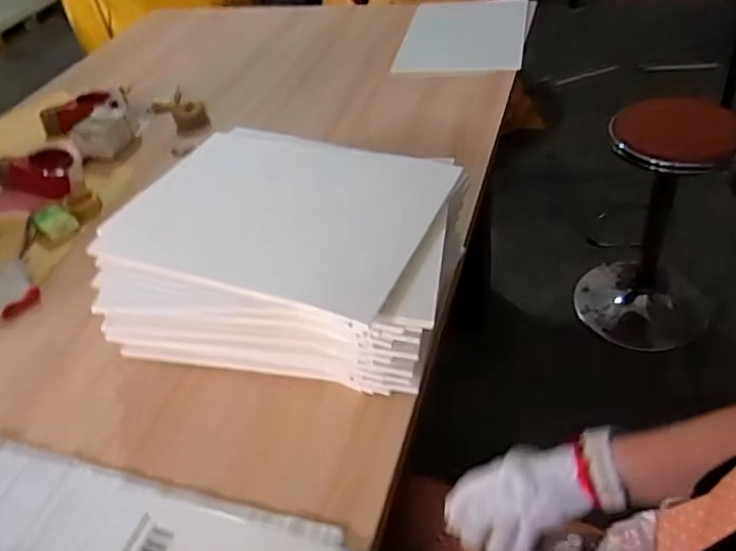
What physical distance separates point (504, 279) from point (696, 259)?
0.678 meters

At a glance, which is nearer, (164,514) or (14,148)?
(164,514)

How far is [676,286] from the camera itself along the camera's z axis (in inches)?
82.29

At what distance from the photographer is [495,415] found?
1872mm

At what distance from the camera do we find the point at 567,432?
1.830m

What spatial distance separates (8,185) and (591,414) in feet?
5.470

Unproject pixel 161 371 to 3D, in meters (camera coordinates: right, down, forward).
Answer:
(-0.280, 0.131, 0.820)

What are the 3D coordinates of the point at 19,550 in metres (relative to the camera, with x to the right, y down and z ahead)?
(-0.378, 0.298, 0.653)

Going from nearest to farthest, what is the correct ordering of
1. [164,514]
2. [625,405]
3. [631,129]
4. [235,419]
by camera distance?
[164,514]
[235,419]
[631,129]
[625,405]

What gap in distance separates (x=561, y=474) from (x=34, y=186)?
3.636 ft

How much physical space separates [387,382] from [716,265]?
1.868 m

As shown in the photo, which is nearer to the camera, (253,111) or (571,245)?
(253,111)

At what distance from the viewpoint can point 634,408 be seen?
6.068 feet

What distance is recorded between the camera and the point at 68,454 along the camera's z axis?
2.417ft

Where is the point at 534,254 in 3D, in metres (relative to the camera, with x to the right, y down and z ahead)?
(0.598, -0.076, 2.174)

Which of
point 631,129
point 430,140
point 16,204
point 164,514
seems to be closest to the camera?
point 164,514

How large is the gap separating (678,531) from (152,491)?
560 millimetres

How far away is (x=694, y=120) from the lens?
1504 mm

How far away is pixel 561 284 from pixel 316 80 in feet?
3.587

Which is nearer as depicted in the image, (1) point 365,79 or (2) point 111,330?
(2) point 111,330

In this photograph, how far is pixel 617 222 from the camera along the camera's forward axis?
2.056 meters

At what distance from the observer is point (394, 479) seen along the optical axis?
65.7cm

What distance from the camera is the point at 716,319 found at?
208.1 centimetres
